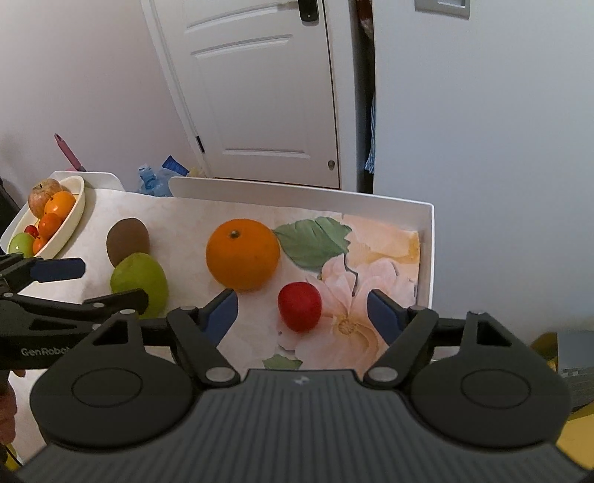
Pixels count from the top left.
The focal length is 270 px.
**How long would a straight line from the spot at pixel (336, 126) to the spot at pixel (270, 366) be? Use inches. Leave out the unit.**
43.7

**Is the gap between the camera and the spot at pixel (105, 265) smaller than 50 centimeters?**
yes

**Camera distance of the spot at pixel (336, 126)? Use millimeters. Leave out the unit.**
1131

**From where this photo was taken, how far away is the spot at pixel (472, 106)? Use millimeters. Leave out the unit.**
195

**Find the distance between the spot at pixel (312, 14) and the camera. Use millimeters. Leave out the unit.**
764

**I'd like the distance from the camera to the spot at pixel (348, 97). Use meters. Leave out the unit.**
0.234

